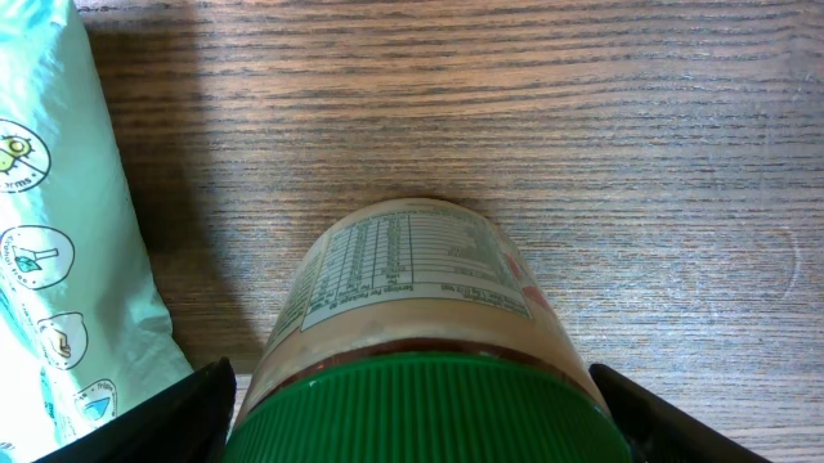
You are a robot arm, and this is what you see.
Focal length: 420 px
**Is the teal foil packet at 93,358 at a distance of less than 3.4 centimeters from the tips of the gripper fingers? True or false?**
false

